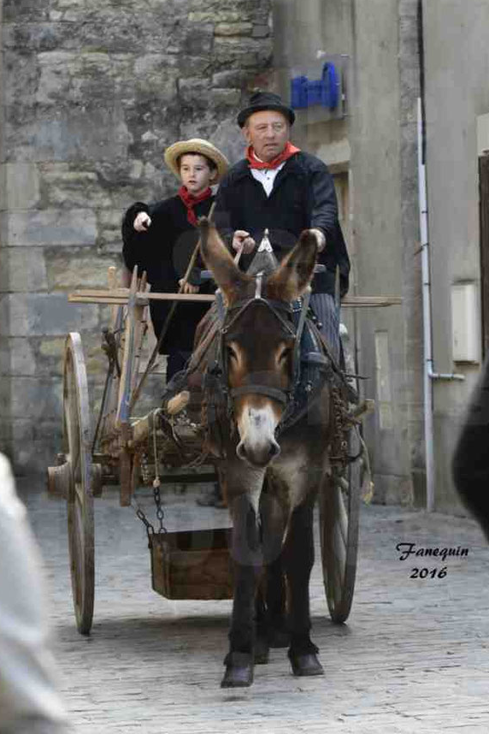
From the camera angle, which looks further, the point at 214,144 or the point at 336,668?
the point at 214,144

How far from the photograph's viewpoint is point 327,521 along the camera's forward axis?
1551 centimetres

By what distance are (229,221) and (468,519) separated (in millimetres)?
9711

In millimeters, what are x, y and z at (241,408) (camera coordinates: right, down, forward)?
(-11, 149, 12379)

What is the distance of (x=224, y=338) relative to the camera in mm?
12599

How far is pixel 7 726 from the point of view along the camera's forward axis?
3.15 m

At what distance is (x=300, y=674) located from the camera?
43.5ft

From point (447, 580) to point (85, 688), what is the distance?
5.98m

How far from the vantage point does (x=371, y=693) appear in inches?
493

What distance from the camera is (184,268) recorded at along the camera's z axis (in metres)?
15.6

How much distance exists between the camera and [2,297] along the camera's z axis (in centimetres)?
2845

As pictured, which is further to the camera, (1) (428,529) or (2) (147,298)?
(1) (428,529)

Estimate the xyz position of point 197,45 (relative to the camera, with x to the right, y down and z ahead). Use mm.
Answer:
(-389, -2677, 28764)

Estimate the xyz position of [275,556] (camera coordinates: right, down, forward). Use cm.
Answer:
(12, 75, 1362)

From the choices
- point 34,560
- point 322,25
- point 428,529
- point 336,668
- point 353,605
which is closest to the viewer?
point 34,560

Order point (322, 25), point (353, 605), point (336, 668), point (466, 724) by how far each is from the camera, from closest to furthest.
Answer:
point (466, 724) < point (336, 668) < point (353, 605) < point (322, 25)

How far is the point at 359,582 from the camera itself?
18.7 m

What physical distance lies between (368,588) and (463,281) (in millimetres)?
5840

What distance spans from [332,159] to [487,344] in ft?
14.9

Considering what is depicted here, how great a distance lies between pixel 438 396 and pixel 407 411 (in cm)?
69

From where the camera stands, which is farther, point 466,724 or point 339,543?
point 339,543

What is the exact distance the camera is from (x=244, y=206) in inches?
555

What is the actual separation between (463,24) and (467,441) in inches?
649
